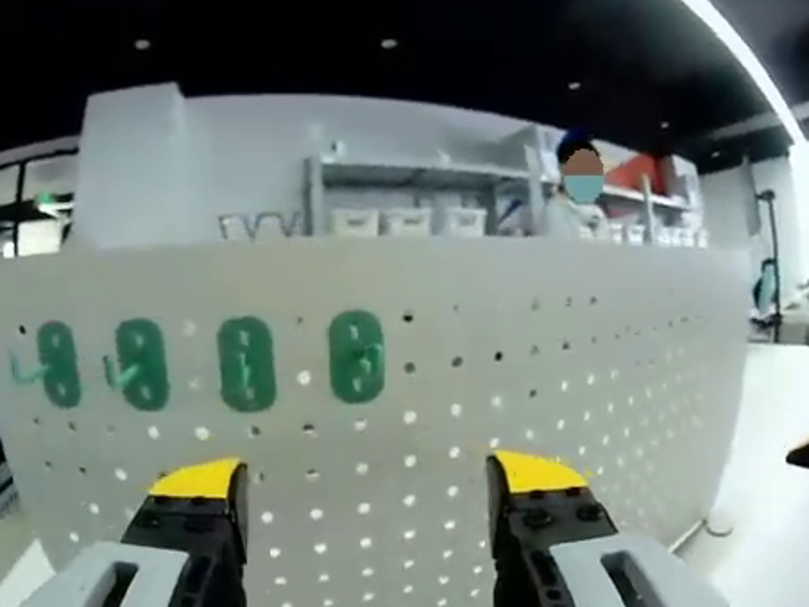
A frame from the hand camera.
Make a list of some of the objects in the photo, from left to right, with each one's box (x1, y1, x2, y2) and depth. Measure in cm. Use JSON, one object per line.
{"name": "green plastic hook", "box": [217, 317, 277, 412], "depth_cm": 16.6}
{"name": "white storage bin", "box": [331, 208, 379, 236], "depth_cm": 205.6}
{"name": "white storage bin", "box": [383, 208, 431, 236], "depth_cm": 212.3}
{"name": "white storage bin", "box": [444, 208, 487, 236], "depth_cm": 216.6}

